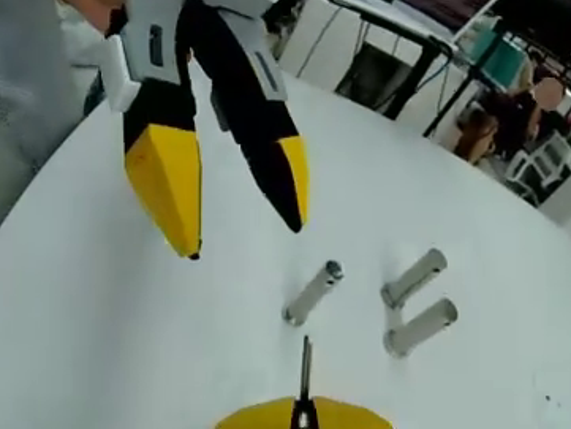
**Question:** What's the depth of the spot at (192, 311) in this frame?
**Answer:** Roughly 21.0 cm.

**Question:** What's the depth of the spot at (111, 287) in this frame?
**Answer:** Roughly 19.7 cm.

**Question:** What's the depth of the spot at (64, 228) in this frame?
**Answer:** Roughly 20.9 cm.

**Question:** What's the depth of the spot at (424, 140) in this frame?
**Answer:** Roughly 59.8 cm.

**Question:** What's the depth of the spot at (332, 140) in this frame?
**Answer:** Roughly 43.9 cm.

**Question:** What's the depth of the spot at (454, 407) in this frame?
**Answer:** Roughly 23.0 cm.

